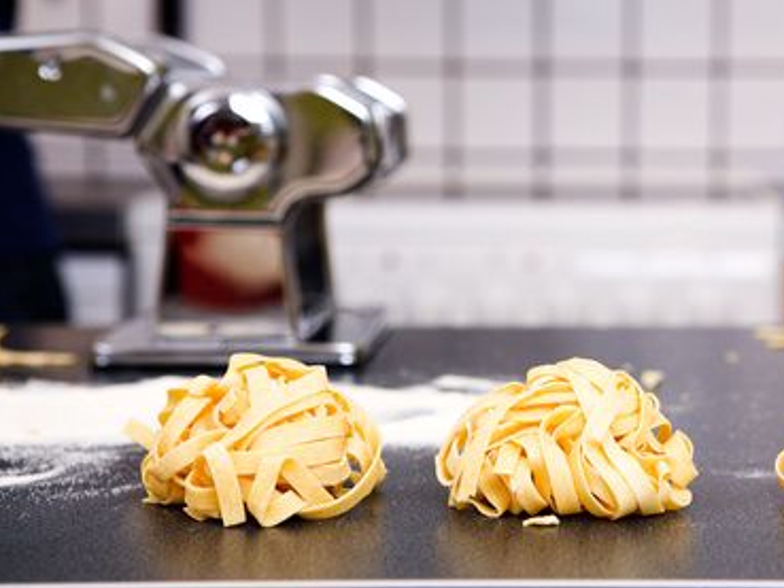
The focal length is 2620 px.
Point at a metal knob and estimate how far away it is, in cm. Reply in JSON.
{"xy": [232, 143], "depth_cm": 110.0}
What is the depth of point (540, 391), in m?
0.86
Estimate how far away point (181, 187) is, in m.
1.12
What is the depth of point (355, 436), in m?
0.88
